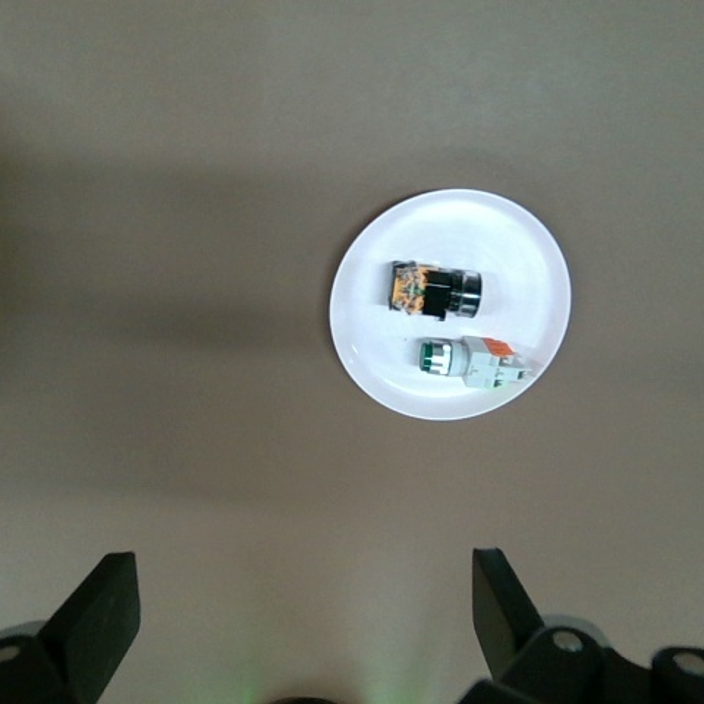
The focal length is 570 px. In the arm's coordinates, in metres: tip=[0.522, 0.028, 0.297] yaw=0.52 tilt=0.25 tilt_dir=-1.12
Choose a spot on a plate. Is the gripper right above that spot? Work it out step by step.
Plate: at (458, 228)
Where the gripper would land: (330, 300)
Gap right in the image ≈ 0.096 m
Gap up in the image ≈ 0.052 m
Image right, in the arm's axes = (cos(yaw), sin(yaw)) = (cos(0.52), sin(0.52)) = (0.868, 0.497)
Image up, in the arm's axes = (-sin(yaw), cos(yaw)) = (-0.497, 0.868)
Move = gap right × image right + gap up × image up = 0.096 × (0.868, 0.497) + 0.052 × (-0.497, 0.868) = (0.057, 0.093) m
New position = tip + move = (0.522, 0.028) + (0.057, 0.093) = (0.579, 0.121) m
Distance to move = √(0.057² + 0.093²) = 0.109 m
Lined up (within 0.02 m)? 0.109 ≥ 0.02, so no
